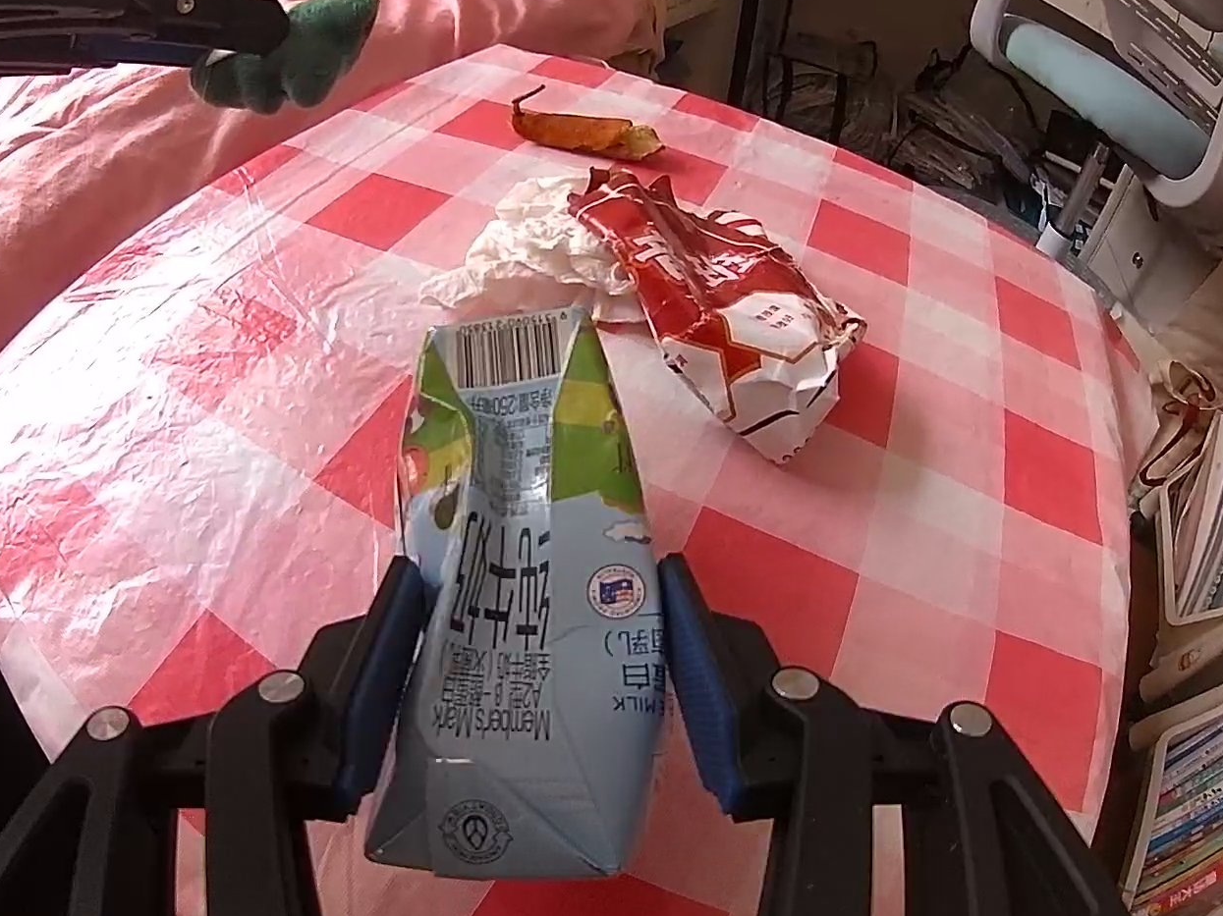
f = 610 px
**Someone says the orange peel located at (583, 130) is farther from the camera than the red snack wrapper located at (726, 296). Are they right?**
Yes.

**Would a block dropped immediately to the image-right of the crumpled white tissue located at (529, 247) crowd the space between the crumpled white tissue located at (529, 247) and the red snack wrapper located at (726, 296)?**
Yes.

**So that the arms' paths don't cross, which object should the left-hand arm in the image handle, the crumpled white tissue located at (529, 247) or the red snack wrapper located at (726, 296)?**
The crumpled white tissue.

